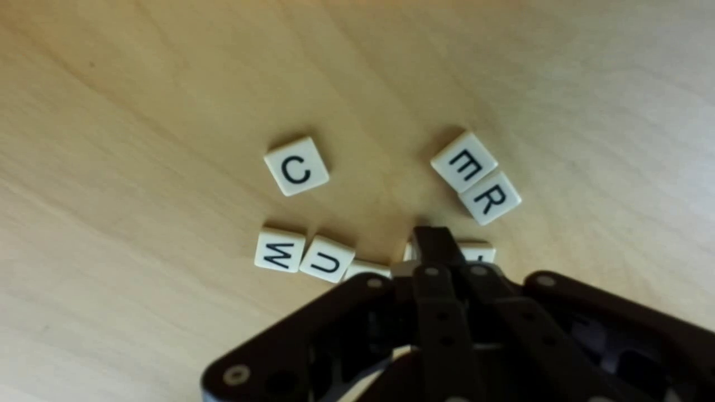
- Tell which is farther away: the spot at pixel (496, 364) or the covered tile at (478, 251). Tell me briefly.
- The covered tile at (478, 251), it's more distant.
- How distant is the covered tile at (478, 251) from the M-or-W tile at (279, 249) in centimeters? Tell me briefly.
- I get 8.4 centimeters.
- How far does the camera sit from the spot at pixel (357, 94) in centimeters? Tell me briefly.
- The camera is 14.2 centimeters from the spot at pixel (357, 94).
- Is the spot at pixel (163, 61) nearer the camera than the spot at pixel (97, 311), or is it the reverse? Tell me briefly.
- The spot at pixel (163, 61) is closest.
- Which is further off, the spot at pixel (549, 378) or the M-or-W tile at (279, 249)? Tell me briefly.
- The M-or-W tile at (279, 249) is further.
